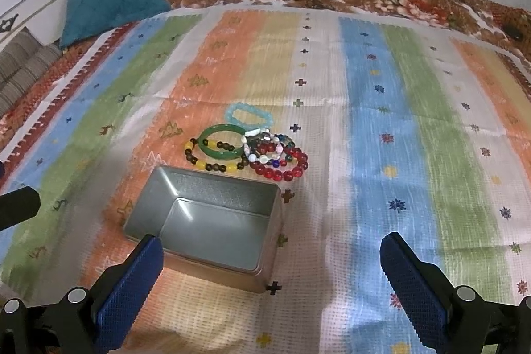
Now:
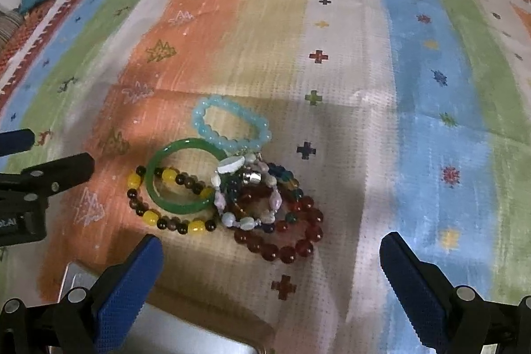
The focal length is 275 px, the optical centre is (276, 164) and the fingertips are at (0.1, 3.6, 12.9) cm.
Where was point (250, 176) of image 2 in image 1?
[263, 138]
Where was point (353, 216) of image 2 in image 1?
[325, 157]
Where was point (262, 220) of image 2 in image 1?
[272, 158]
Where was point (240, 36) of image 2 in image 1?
[251, 73]
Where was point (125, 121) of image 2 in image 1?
[178, 117]
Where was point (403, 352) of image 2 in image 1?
[369, 227]
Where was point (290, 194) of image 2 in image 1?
[287, 146]
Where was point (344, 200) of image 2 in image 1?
[319, 150]
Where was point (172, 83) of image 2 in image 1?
[209, 98]
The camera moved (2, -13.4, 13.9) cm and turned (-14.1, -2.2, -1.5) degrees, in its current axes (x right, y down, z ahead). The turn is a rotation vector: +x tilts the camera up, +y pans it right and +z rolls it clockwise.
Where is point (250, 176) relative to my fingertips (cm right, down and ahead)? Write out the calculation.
Same point in image 1: (263, 138)
Lens distortion: small
Corrected for the turn = (263, 138) rotated by (14.1, 2.2, 1.5) degrees = (275, 66)
Parallax in y = 66 - 176 = -110 px
Pixels from centre = 66 - 164 = -98 px
Depth = (focal length * move down - pixels from centre * move ahead) / parallax = (275 * (-13.4) - (-98) * 13.9) / (-110) = (-3685 - (-1362.2)) / (-110) = -2322.8 / (-110) = 21.1 cm
Right of the camera = (x - centre x) * depth / focal length = (250 - 276) * 21.1 / 275 = -2.0 cm
Down from the camera = (y - centre y) * depth / focal length = (176 - 164) * 21.1 / 275 = 0.9 cm
Offset = (right, down, depth) - fingertips = (-2.0, 0.9, 21.1) - (0.1, 3.6, 12.9) = (-2.1, -2.7, 8.2) cm
Would the fingertips close on that exact spot? no
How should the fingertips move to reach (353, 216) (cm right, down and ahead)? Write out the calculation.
Same point in image 1: (325, 157)
Lens distortion: small
Corrected for the turn = (325, 157) rotated by (14.1, 2.2, 1.5) degrees = (339, 89)
Parallax in y = 89 - 216 = -127 px
Pixels from centre = 89 - 164 = -75 px
Depth = (focal length * move down - pixels from centre * move ahead) / parallax = (275 * (-13.4) - (-75) * 13.9) / (-127) = (-3685 - (-1042.5)) / (-127) = -2642.5 / (-127) = 20.8 cm
Right of the camera ~ 6.1 cm
Down from the camera ~ 4.1 cm
Offset = (right, down, depth) - fingertips = (6.1, 4.1, 20.8) - (0.1, 3.6, 12.9) = (6.0, 0.5, 7.9) cm
Would the fingertips close on that exact spot? no
